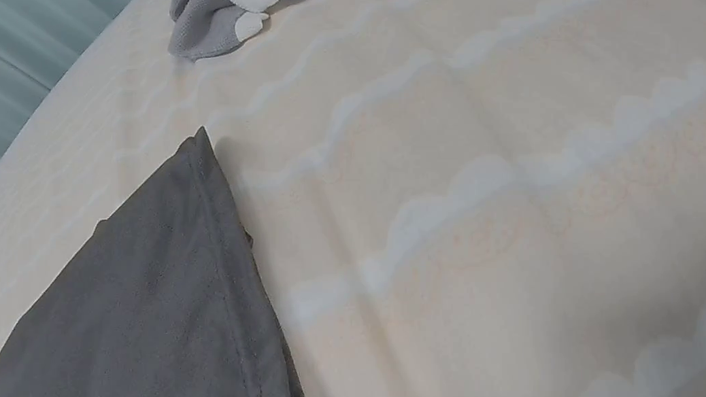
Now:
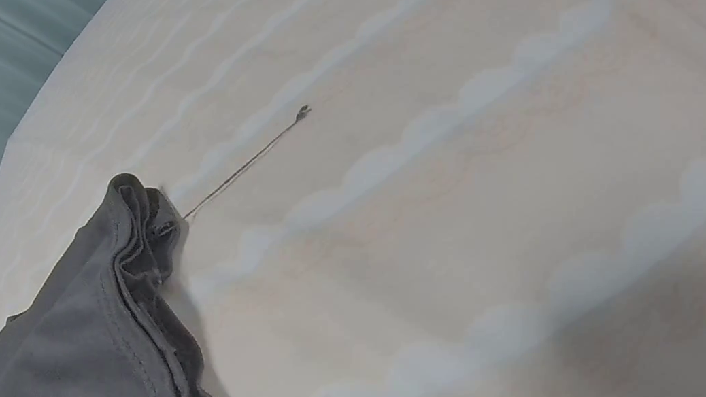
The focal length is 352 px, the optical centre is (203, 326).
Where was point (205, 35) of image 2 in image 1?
[45, 247]
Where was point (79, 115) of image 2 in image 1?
[5, 233]
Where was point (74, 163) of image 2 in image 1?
out of view
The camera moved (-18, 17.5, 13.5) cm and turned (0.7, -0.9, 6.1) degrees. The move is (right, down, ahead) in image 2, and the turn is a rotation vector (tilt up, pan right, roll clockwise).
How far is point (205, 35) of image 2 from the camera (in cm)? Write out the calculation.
In image 1: (45, 247)
Lens distortion: too large to triangulate
Estimated depth ≈ 23.9 cm
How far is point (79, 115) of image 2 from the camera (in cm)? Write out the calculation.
In image 1: (5, 233)
Lens distortion: too large to triangulate
Estimated depth ≈ 43.1 cm
